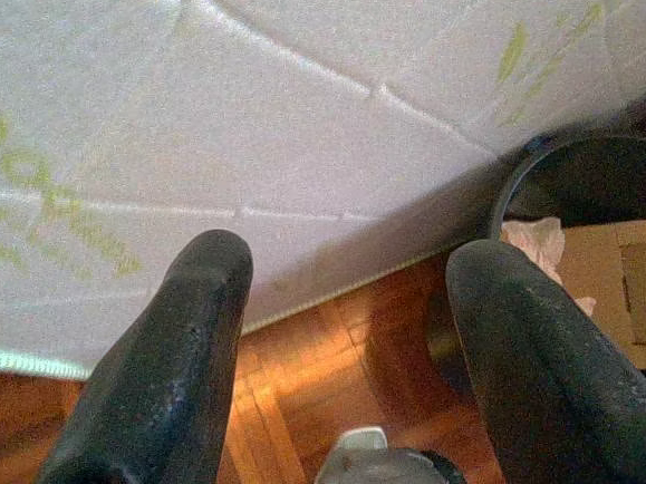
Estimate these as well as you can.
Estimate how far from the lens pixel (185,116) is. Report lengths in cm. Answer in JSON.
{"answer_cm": 17}
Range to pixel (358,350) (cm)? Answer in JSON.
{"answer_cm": 65}
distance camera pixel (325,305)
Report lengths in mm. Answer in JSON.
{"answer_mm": 660}
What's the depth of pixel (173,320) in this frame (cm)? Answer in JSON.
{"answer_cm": 7}
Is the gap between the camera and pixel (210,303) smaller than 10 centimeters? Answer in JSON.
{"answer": true}
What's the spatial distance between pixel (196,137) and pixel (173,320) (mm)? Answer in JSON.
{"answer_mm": 130}
